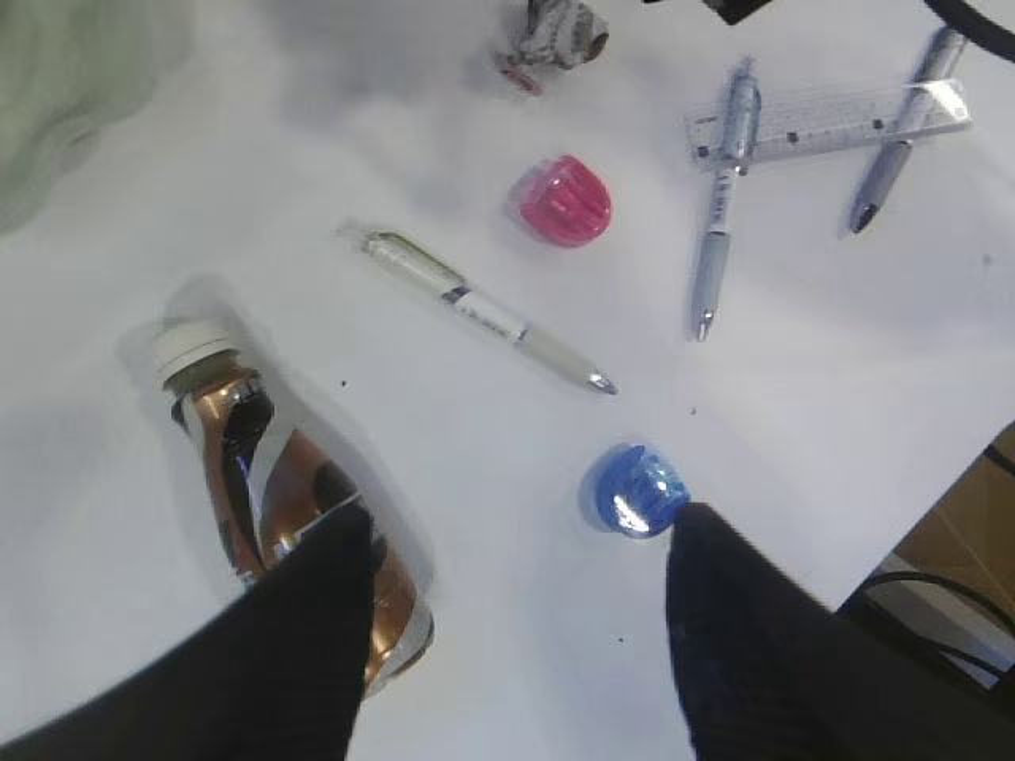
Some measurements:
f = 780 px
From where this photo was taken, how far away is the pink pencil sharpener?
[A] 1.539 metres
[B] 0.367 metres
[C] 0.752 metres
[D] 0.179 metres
B
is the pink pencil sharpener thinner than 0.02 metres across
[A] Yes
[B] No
B
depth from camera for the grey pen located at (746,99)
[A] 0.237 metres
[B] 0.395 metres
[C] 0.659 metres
B
